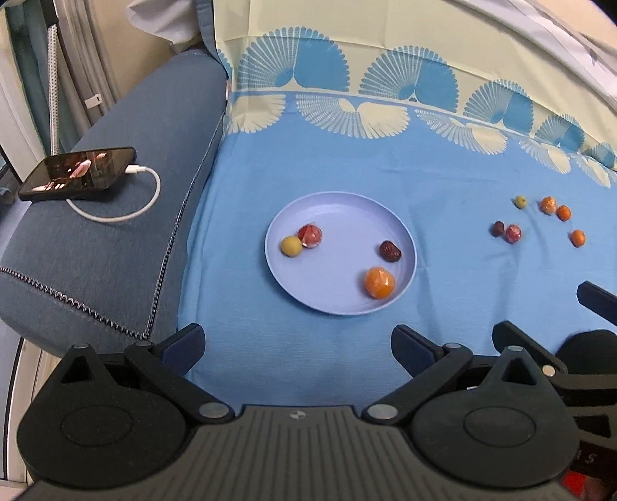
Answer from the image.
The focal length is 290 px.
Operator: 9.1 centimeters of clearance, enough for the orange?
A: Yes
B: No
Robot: A
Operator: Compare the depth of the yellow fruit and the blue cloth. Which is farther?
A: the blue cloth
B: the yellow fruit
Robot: A
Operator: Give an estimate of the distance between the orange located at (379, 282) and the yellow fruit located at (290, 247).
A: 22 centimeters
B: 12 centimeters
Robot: B
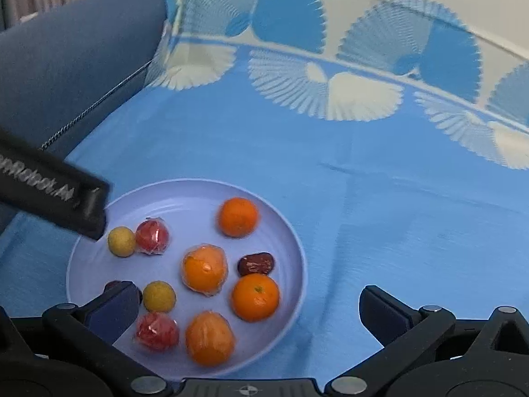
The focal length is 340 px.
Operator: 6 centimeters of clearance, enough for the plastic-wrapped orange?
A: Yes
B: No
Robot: A
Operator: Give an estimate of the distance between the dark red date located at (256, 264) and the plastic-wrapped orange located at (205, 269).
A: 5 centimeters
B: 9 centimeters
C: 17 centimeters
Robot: A
